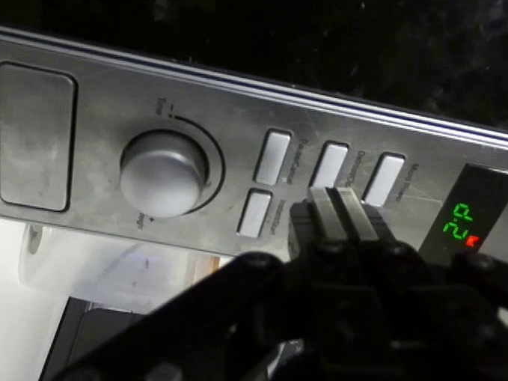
Q: In this image, is the round knob at (162, 174) narrower than 3 in?
a. Yes b. No
A: a
Q: Tell me how far into the scene the dark display at (467, 211) sits, measured from the camera.
a. 4 in b. 9 in
A: b
Q: Where along the depth axis is the round knob at (162, 174), counting from the camera?
a. 8 in b. 4 in
A: a
